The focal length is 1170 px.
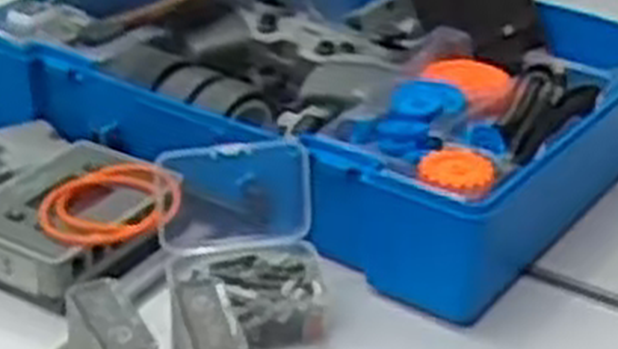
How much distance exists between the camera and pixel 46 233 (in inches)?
22.56

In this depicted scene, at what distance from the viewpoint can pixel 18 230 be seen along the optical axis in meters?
0.579

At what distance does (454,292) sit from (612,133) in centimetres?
12.3

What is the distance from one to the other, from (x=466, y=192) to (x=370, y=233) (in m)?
0.064

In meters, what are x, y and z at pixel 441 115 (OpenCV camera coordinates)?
(0.071, -0.031, 0.627)

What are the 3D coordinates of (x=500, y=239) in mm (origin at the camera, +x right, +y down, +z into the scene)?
(99, 33, 603)

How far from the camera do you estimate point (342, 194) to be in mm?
581

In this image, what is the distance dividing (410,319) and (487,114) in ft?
0.452

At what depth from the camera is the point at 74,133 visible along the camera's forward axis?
685 millimetres

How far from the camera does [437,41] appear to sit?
703 mm

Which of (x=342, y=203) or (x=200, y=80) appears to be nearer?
(x=342, y=203)

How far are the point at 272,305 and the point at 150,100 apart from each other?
6.06 inches

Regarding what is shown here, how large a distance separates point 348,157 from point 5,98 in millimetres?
246

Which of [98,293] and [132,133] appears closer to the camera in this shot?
[98,293]

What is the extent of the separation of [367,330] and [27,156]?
9.22 inches

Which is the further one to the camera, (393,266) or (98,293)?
(393,266)

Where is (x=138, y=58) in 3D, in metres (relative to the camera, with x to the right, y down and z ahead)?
(-0.099, -0.067, 0.679)

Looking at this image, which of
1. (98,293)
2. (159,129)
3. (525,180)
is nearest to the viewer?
(98,293)

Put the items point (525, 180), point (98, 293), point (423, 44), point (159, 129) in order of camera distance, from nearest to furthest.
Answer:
1. point (98, 293)
2. point (525, 180)
3. point (159, 129)
4. point (423, 44)

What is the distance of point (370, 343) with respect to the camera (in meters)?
0.556

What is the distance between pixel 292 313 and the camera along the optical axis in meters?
0.550

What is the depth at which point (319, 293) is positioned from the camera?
1.837 ft

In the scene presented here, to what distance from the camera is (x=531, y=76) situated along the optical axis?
0.664 m
